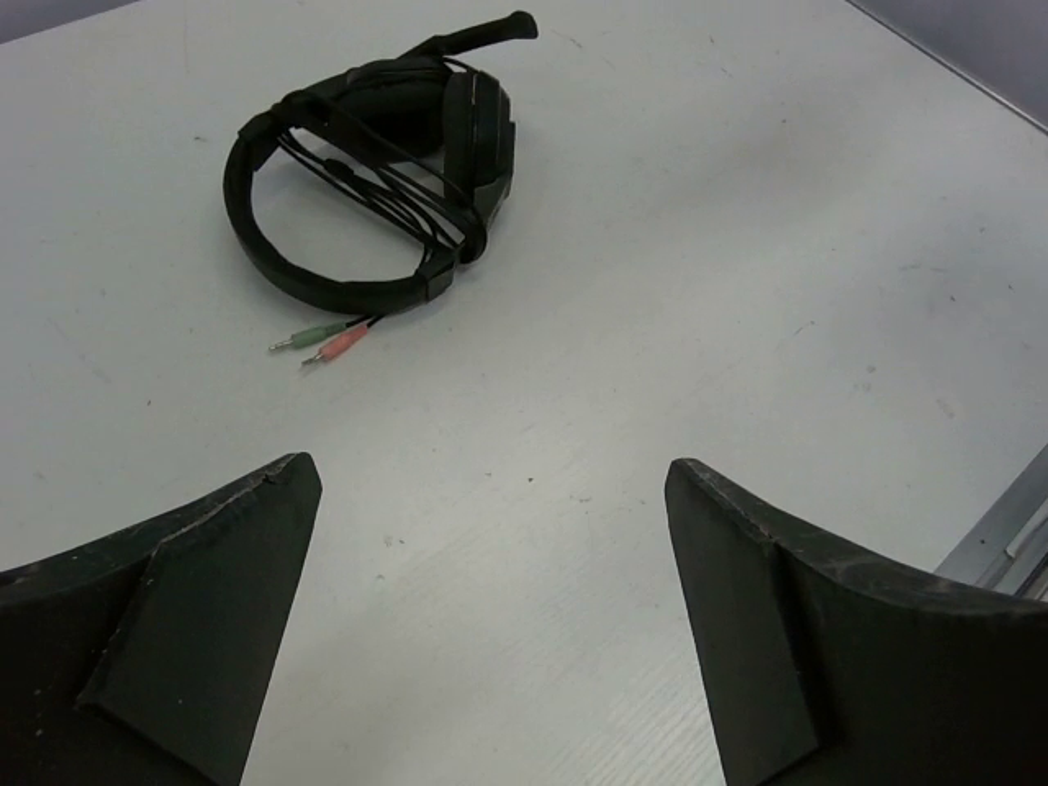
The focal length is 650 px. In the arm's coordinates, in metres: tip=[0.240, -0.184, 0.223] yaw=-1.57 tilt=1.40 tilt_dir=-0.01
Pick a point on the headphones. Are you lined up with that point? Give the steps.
Headphones: pixel (387, 113)
Spot straight below the gripper: (461, 630)
Gap right in the picture: about -0.064 m
Gap up in the picture: about 0.300 m
Picture right, in the arm's axes = (cos(yaw), sin(yaw)) = (cos(-1.57), sin(-1.57)) = (0.001, -1.000)
Picture up, in the arm's axes = (-sin(yaw), cos(yaw)) = (1.000, 0.001)
Move = gap right * picture right + gap up * picture up = -0.064 * (0.001, -1.000) + 0.300 * (1.000, 0.001) = (0.300, 0.064) m
New position = tip + move = (0.240, -0.184) + (0.300, 0.064) = (0.540, -0.120) m
Distance to move = sqrt(0.300^2 + 0.064^2) = 0.307 m
Lined up (within 0.02 m)? 0.307 >= 0.02, so no
